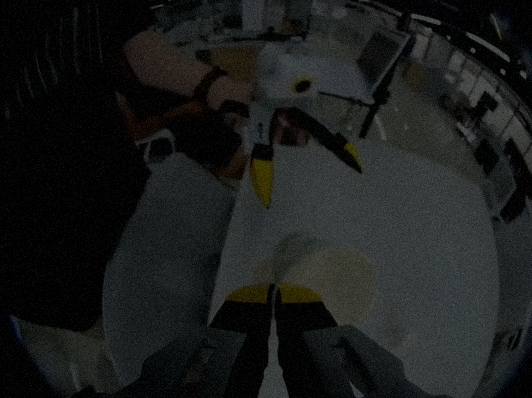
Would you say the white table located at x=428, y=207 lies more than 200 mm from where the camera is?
Yes.
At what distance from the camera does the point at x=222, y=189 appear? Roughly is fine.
407 mm.
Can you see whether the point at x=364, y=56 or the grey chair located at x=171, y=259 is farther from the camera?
The point at x=364, y=56.
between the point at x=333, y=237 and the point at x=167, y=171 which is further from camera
The point at x=333, y=237.
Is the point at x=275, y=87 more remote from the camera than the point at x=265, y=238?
No.
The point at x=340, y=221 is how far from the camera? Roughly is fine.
390 mm.
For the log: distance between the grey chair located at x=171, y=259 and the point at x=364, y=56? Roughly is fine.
820 mm.
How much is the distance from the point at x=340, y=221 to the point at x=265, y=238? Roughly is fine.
172 mm.
